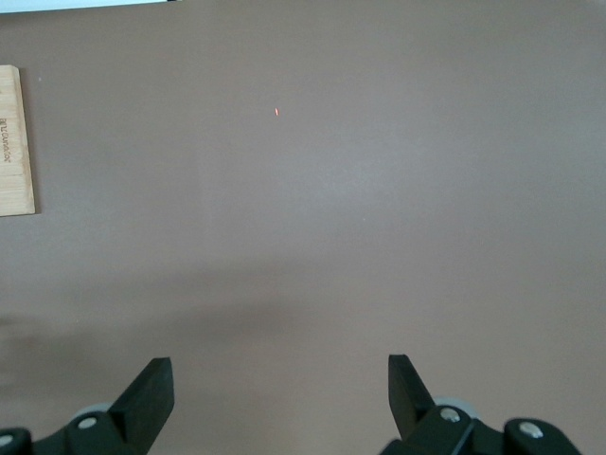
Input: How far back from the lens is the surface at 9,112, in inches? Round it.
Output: Roughly 23 in.
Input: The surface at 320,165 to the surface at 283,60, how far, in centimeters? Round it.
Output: Best guess: 19 cm.
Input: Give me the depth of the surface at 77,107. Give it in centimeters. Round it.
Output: The depth is 61 cm.
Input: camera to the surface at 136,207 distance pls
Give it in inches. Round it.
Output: The camera is 24 in from the surface at 136,207.
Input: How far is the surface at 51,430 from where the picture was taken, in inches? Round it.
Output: About 25 in.
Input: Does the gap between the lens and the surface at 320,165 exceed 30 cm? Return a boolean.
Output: True
